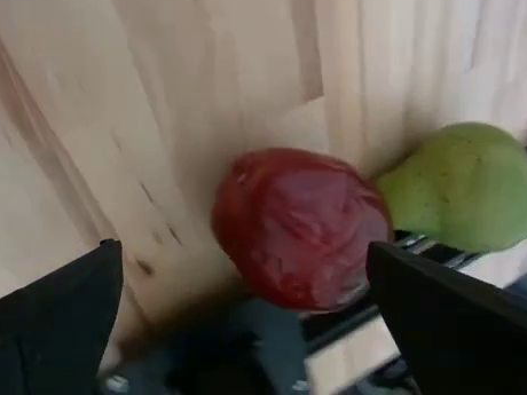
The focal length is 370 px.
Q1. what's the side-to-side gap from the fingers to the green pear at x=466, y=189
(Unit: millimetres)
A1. right: 131mm

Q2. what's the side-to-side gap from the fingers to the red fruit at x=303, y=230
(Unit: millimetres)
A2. right: 26mm

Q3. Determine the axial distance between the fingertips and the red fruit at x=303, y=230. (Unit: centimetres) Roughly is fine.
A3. 5cm

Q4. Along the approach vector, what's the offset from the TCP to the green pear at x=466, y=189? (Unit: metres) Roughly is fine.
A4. 0.10m

